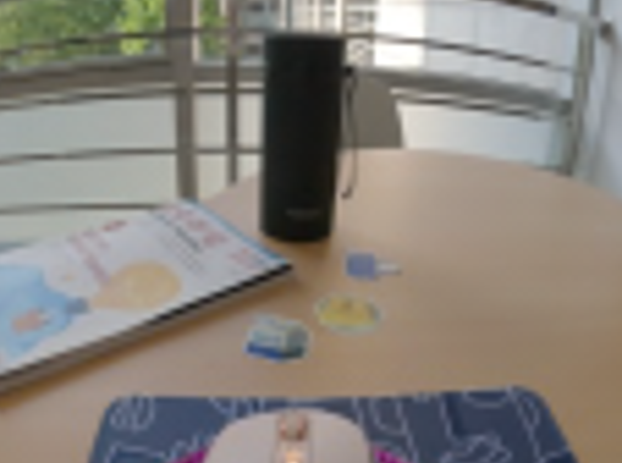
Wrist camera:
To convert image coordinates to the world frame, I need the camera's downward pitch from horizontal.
27°
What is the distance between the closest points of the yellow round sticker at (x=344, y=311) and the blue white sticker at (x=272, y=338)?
20 mm
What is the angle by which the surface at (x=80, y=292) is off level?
0°
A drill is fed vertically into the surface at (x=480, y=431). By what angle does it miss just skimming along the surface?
90°
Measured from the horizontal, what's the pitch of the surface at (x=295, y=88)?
90°
